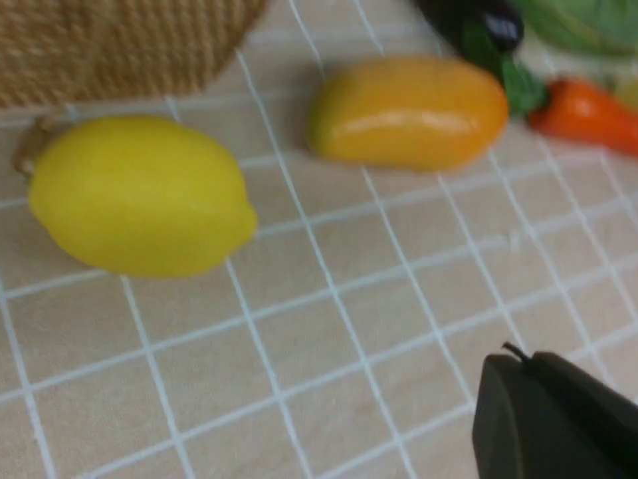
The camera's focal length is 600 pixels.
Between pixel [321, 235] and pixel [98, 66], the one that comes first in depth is pixel [98, 66].
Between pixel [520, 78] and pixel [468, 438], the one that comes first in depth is pixel [468, 438].
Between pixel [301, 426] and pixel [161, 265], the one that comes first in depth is pixel [161, 265].
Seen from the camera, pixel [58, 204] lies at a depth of 219 mm.
